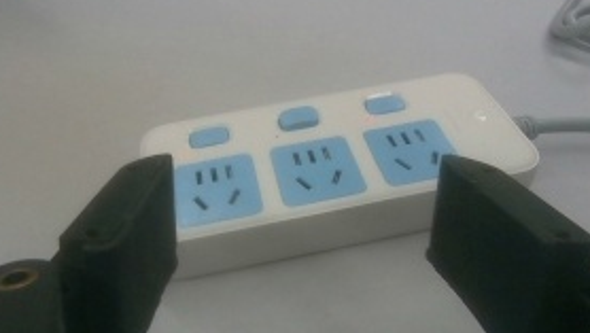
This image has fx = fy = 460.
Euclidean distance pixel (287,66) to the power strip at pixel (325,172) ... 125 millimetres
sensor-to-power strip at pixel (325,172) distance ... 192 millimetres
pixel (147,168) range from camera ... 90 millimetres
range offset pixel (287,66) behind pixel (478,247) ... 210 millimetres
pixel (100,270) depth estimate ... 67 millimetres
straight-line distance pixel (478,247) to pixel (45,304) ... 72 millimetres
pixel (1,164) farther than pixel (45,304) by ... 183 millimetres
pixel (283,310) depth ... 184 millimetres
